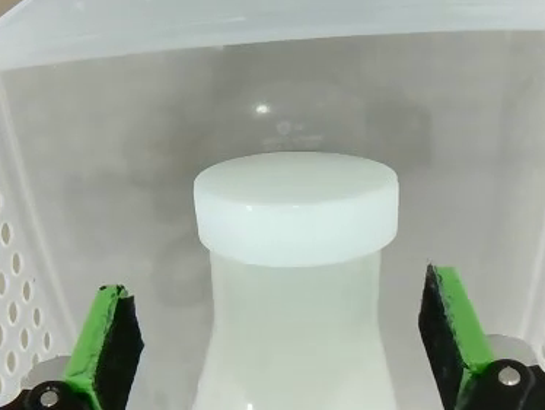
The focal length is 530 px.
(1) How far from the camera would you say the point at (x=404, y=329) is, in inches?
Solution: about 7.9 inches
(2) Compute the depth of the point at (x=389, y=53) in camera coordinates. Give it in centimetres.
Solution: about 14.7 centimetres
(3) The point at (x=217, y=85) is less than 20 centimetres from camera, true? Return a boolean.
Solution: true
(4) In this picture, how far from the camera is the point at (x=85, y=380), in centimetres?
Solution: about 10.0 centimetres
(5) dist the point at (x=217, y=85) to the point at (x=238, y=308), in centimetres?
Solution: about 6.5 centimetres
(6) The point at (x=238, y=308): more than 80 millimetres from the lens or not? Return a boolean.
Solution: true
